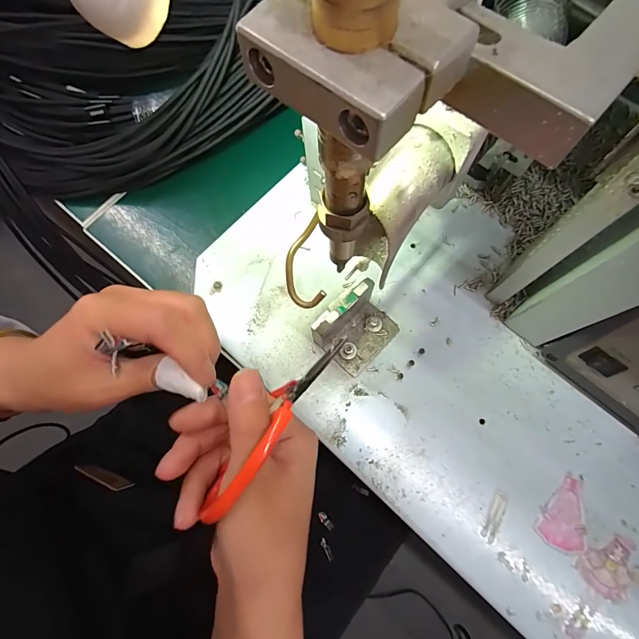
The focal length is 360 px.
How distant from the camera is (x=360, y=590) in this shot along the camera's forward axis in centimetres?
39.7

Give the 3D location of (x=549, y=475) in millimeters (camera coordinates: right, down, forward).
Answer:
(149, 101, 235)

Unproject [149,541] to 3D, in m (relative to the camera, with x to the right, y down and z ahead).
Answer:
(-0.138, 0.180, 0.294)

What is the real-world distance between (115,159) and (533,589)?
0.430m

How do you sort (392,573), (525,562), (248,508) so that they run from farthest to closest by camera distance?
(392,573) > (525,562) > (248,508)

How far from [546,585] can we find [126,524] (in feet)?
1.006

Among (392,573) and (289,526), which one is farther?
(392,573)

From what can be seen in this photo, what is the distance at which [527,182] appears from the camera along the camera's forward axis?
0.975 ft

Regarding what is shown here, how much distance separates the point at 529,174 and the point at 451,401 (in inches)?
7.87

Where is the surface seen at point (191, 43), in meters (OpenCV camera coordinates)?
(-0.116, -0.250, 0.329)

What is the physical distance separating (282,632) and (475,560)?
0.122m

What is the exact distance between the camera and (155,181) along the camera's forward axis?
0.323 metres

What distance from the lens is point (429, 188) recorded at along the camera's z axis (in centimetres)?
16.0

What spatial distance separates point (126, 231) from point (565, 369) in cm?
36.1

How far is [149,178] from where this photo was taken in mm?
318

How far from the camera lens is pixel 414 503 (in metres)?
0.232

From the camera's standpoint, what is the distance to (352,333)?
26.5 cm

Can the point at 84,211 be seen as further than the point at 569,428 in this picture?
Yes

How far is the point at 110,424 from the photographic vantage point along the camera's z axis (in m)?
0.438

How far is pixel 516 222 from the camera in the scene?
28.7 cm

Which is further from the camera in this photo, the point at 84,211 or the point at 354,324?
the point at 84,211

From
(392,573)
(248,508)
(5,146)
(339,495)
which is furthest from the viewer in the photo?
(392,573)

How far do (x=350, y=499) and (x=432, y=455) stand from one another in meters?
0.221
